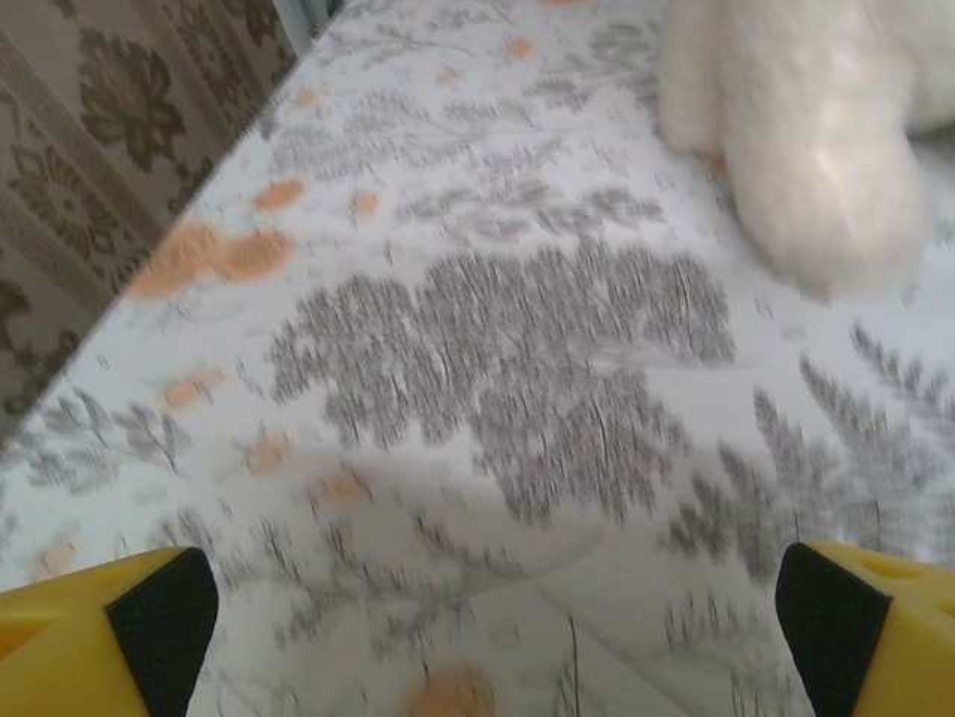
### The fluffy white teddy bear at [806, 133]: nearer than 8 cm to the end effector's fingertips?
No

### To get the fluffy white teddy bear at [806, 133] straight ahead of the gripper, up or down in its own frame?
Up

